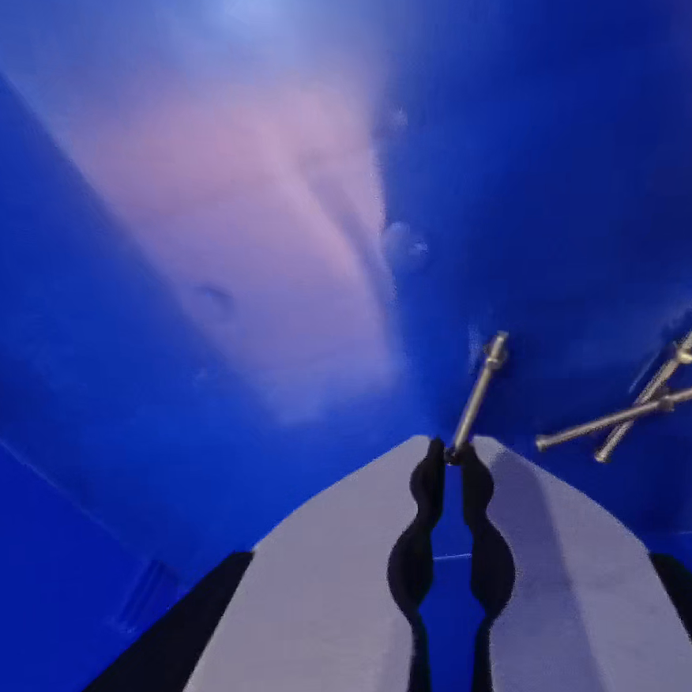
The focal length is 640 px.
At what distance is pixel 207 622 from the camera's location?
0.262 ft

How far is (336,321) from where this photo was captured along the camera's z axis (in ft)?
0.445

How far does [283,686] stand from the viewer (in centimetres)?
6.9

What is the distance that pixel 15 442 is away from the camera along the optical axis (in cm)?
18.9

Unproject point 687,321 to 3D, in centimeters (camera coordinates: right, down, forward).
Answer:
(6.4, -0.4, 11.3)

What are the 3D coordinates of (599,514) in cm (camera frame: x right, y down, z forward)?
(4.0, 2.7, 9.3)

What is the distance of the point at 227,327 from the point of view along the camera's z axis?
144 mm

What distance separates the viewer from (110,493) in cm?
19.4

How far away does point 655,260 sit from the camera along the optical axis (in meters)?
0.109

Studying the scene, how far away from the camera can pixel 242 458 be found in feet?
0.555

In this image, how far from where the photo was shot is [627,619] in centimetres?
7.1

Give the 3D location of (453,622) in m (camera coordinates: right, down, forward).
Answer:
(0.028, 0.074, 0.156)
